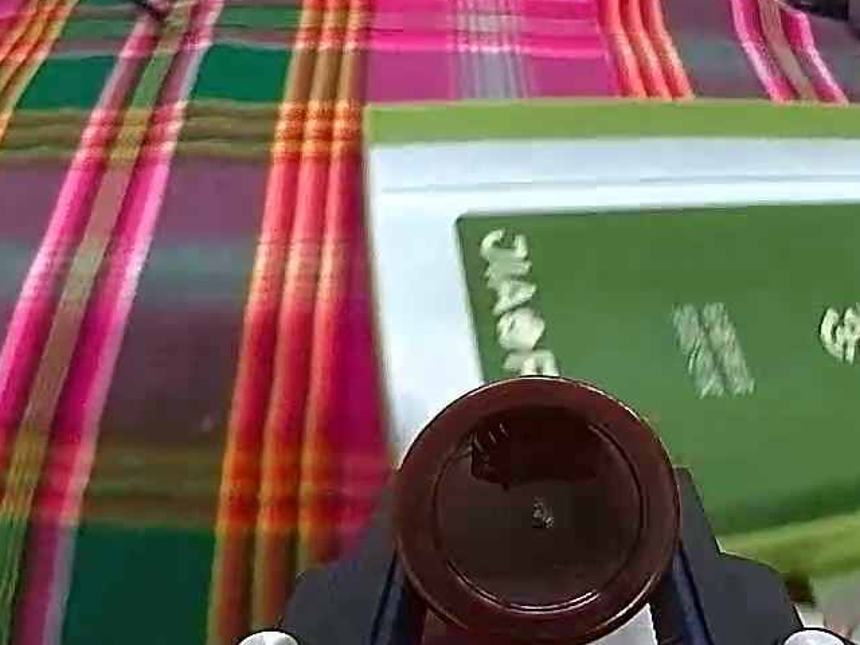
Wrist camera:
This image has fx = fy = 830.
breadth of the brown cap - 3.1 centimeters
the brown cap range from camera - 9.2 centimeters
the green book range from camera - 24.0 centimeters
